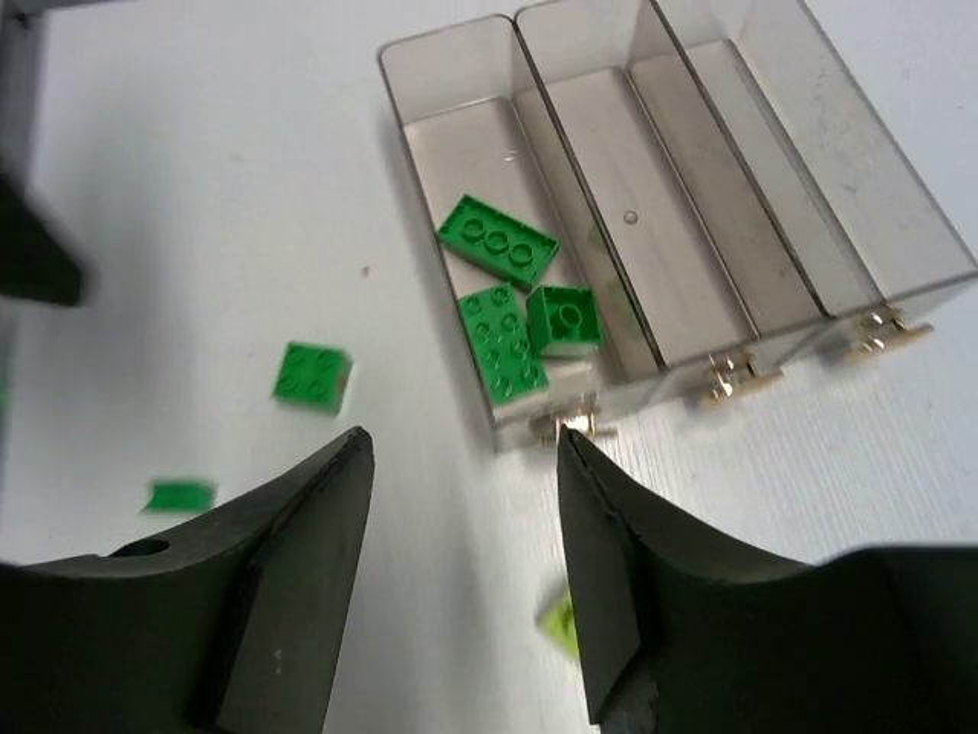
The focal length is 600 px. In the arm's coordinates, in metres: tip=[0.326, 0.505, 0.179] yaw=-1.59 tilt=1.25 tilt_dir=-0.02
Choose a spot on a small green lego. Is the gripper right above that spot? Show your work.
Small green lego: at (508, 248)
Spot straight below the gripper: (477, 523)
Gap right in the image ≈ 0.015 m
Gap up in the image ≈ 0.150 m
Image right, in the arm's axes = (cos(yaw), sin(yaw)) = (cos(-1.59), sin(-1.59)) = (-0.019, -1.000)
Image up, in the arm's axes = (-sin(yaw), cos(yaw)) = (1.000, -0.019)
Move = gap right × image right + gap up × image up = 0.015 × (-0.019, -1.000) + 0.150 × (1.000, -0.019) = (0.150, -0.018) m
New position = tip + move = (0.326, 0.505) + (0.150, -0.018) = (0.476, 0.487) m
Length of the move = √(0.150² + (-0.018)²) = 0.151 m
Lined up (within 0.02 m)? 0.151 ≥ 0.02, so no
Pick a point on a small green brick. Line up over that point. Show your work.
Small green brick: at (314, 375)
Spot straight below the gripper: (477, 523)
Gap right in the image ≈ -0.085 m
Gap up in the image ≈ 0.073 m
Image right, in the arm's axes = (cos(yaw), sin(yaw)) = (cos(-1.59), sin(-1.59)) = (-0.019, -1.000)
Image up, in the arm's axes = (-sin(yaw), cos(yaw)) = (1.000, -0.019)
Move = gap right × image right + gap up × image up = -0.085 × (-0.019, -1.000) + 0.073 × (1.000, -0.019) = (0.075, 0.084) m
New position = tip + move = (0.326, 0.505) + (0.075, 0.084) = (0.401, 0.589) m
Length of the move = √(0.075² + 0.084²) = 0.113 m
Lined up before moving (within 0.02 m)? 0.113 ≥ 0.02, so no
